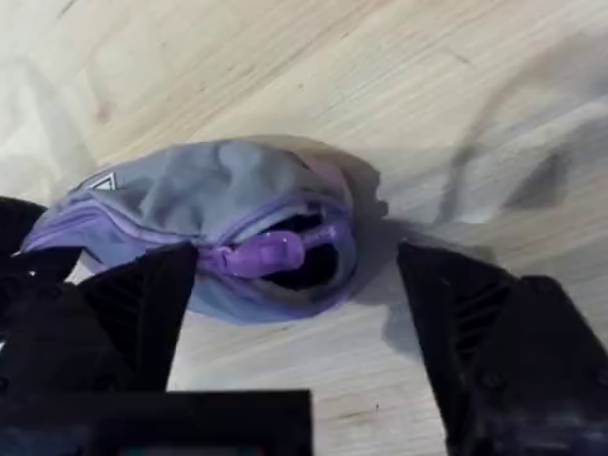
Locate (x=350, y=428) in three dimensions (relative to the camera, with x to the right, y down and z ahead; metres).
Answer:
(0.028, 0.121, 0.281)

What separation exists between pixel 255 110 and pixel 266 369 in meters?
0.165

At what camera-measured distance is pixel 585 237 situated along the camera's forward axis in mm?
210

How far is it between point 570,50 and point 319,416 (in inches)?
9.34

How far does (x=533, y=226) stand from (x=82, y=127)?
0.313 meters

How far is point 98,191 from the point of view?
9.43 inches

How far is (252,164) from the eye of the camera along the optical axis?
0.227 meters

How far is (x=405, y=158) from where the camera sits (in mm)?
241

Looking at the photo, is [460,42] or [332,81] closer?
[460,42]

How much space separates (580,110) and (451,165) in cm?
5.8

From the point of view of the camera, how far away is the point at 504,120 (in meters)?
0.217

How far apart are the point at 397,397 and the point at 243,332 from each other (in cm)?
10.5

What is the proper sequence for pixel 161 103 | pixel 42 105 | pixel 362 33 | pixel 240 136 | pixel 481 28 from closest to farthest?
pixel 481 28 < pixel 362 33 < pixel 240 136 < pixel 161 103 < pixel 42 105

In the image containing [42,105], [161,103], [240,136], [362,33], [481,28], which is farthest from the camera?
[42,105]

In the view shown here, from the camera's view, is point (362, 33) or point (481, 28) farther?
point (362, 33)

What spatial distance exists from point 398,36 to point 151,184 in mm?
147

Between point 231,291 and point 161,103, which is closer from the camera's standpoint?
point 231,291

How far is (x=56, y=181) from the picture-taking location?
0.371 metres

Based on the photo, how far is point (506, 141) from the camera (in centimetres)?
21.8

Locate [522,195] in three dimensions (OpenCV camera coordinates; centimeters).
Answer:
(10.2, -1.5, 21.9)

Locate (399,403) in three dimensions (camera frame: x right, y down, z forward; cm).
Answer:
(5.4, 9.9, 26.4)

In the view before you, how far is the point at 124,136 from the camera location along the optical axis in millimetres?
329

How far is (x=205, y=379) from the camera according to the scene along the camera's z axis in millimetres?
328
